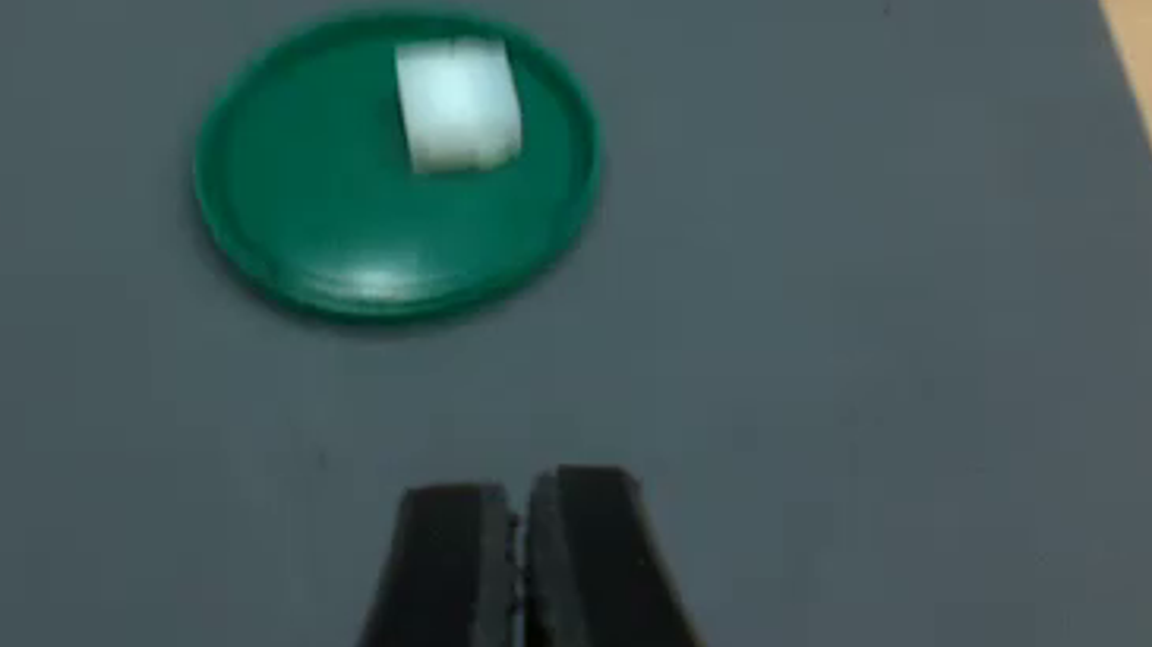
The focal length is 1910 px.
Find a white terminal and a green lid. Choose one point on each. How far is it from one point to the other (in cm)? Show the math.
White terminal: pixel (459, 112), depth ≈ 42.2 cm
Green lid: pixel (392, 168), depth ≈ 41.5 cm
Offset in the image plane ≈ 1.9 cm
Depth offset = 42.2 − 41.5 = 0.7 cm
Total distance = √(offset in the image plane² + depth offset²) = √(1.9² + 0.7²) = 2.0 cm
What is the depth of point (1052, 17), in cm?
43.5
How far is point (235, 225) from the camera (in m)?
0.406
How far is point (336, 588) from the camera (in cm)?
35.1
